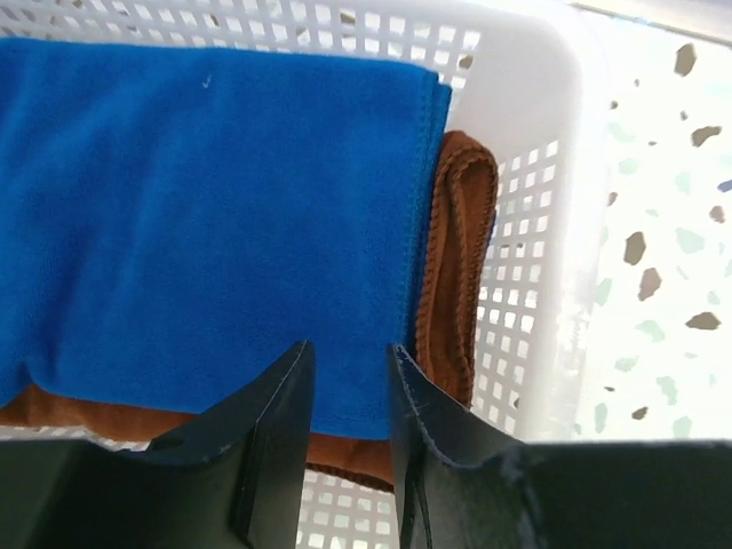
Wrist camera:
Does the ray from the fingers go within 40 millimetres of the white lattice basket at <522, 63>? (Y/N)
N.
Are you pointing at the blue towel at <212, 208> closely enough that the miss is under 40 millimetres? (Y/N)
N.
How far does the hand need to go straight ahead to be even with the blue towel at <212, 208>?
82 millimetres.
how far sideways is the brown towel at <466, 176> from the tool tip
50 millimetres to the right.
What's the camera depth reading for the white lattice basket?
180 millimetres.
